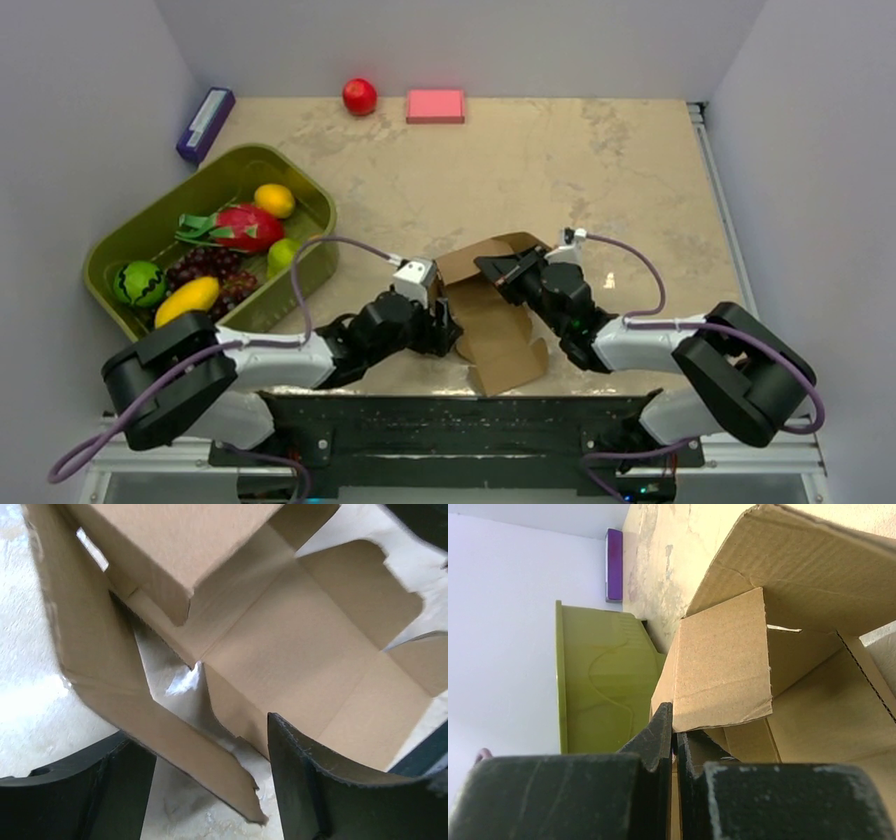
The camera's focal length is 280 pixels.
Please determine whether point (510, 680) is closer to the camera than the box at (724, 665). -> No.
In this picture, how far from the camera is point (628, 709) (inches)? Number only. -> 16.3
From the camera's point of view, how much farther is point (759, 584) than point (745, 522) (inches)? Number only. -> 1.0
What's the depth to point (749, 636) (inches)? Number only. -> 4.2
